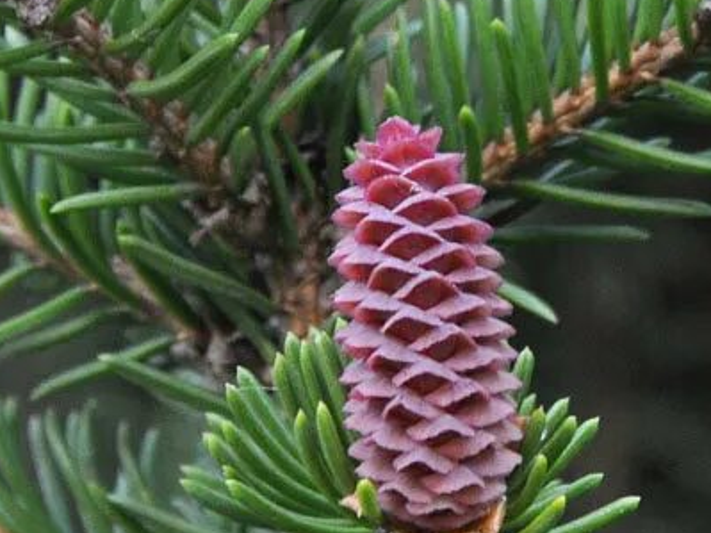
If you stretched a string from the pink spruce cone at (423, 336) straight to the side branch at (685, 54), how long would it be?
Options: 0.098 m | 0.022 m | 0.046 m
Answer: 0.046 m
Depth reading at the side branch at (685, 54)?
Options: 0.661 m | 0.170 m | 0.267 m | 0.420 m
Answer: 0.267 m
Need depth of the pink spruce cone at (423, 336) from the camera.
Options: 0.238 m | 0.403 m | 0.683 m
Answer: 0.238 m
How far is the spot at pixel (282, 416) from me, looking through this camera?
Options: 0.120 m | 0.247 m | 0.059 m
Answer: 0.247 m
Tell me the distance between the camera and the spot at pixel (606, 88).
Options: 0.269 m | 0.128 m | 0.569 m
Answer: 0.269 m
Could you tell me how far apart the spot at pixel (435, 200) and the spot at pixel (606, 88) really are?
Options: 0.037 m | 0.018 m | 0.169 m | 0.079 m
Answer: 0.037 m
The spot at pixel (492, 352) is less than 0.1 m from camera, true?
Options: No | Yes
Answer: No
